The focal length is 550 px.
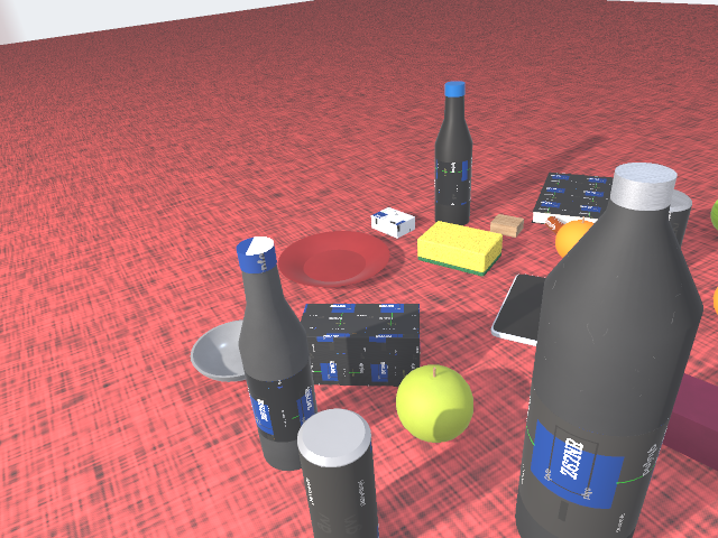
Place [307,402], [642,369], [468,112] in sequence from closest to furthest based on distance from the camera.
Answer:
[642,369], [307,402], [468,112]

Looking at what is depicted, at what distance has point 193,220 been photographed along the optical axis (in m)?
1.03

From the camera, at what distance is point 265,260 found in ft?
1.39

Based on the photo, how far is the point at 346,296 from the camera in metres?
0.78

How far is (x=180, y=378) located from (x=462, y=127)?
0.56 m

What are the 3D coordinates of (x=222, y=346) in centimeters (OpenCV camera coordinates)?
(-17.1, 9.8, 68.3)

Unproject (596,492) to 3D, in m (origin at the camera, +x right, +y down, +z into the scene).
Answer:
(0.159, 0.150, 0.374)

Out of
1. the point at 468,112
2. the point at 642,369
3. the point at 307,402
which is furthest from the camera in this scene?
the point at 468,112

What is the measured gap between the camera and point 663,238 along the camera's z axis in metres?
0.30

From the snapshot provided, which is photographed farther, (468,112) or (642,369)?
(468,112)

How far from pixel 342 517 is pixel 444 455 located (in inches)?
6.44

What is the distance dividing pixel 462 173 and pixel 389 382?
1.362ft

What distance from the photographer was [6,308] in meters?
0.81

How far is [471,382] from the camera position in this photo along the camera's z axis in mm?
613

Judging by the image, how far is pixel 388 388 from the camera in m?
0.61

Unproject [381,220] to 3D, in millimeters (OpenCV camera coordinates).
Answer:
(38, -82, 924)

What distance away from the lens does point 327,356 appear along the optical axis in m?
0.60

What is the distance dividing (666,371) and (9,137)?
1.88 meters

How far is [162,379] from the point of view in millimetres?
650

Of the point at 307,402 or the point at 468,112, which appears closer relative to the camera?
the point at 307,402

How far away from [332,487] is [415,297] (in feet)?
1.35

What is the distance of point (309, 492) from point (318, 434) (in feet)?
0.16
